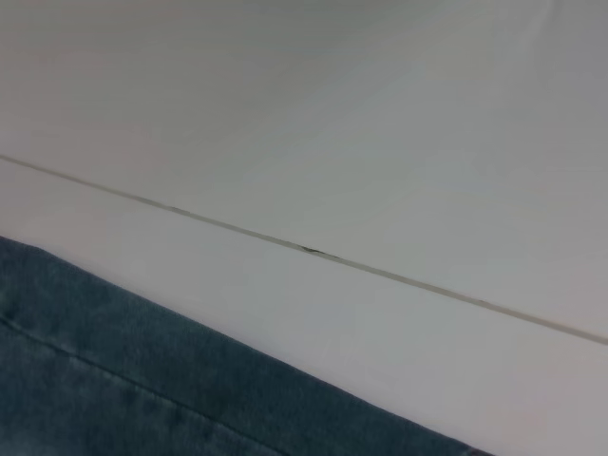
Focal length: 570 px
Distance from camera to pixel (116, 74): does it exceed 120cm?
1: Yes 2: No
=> 2
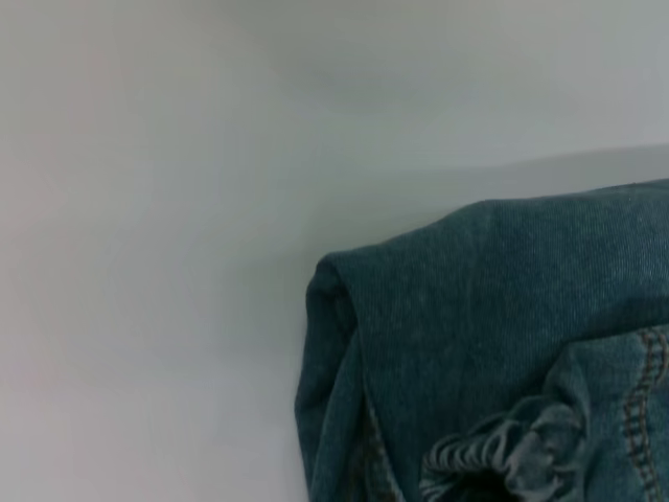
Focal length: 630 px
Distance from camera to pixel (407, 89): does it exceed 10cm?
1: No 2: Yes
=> 2
